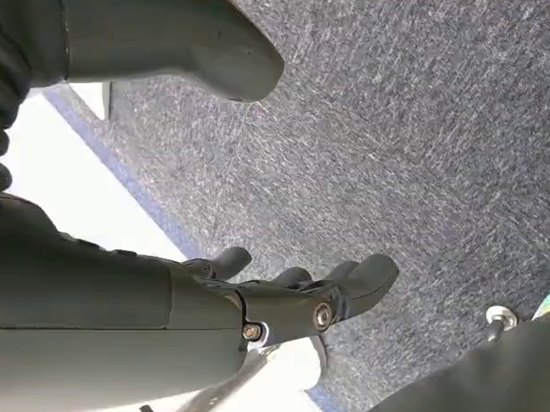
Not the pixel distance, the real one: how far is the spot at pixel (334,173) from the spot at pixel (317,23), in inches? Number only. 10.6
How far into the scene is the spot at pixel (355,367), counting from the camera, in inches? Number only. 37.5
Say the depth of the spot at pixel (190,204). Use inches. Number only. 44.9
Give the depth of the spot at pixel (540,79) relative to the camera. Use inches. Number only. 18.6
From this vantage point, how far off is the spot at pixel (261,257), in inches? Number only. 40.2
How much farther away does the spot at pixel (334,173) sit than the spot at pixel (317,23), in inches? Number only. 4.4
